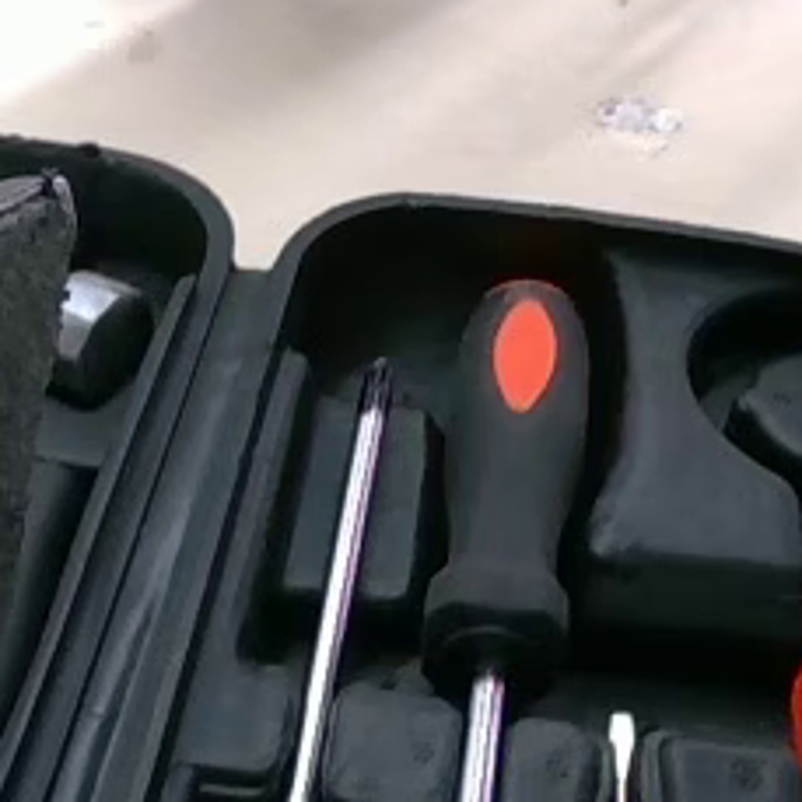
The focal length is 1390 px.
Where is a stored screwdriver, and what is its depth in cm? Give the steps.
Location: (495, 625)
Opposite edges: (424, 650), (553, 662)
Span in the image = sqrt((553 - 424)^2 + (662 - 650)^2) = 130 px
True span: about 1.8 cm
Distance = focal length * true span / span in the image = 1390 * 1.8 / 130 = 19.2 cm
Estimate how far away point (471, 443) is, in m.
0.221
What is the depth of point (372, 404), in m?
0.228
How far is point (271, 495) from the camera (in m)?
0.210
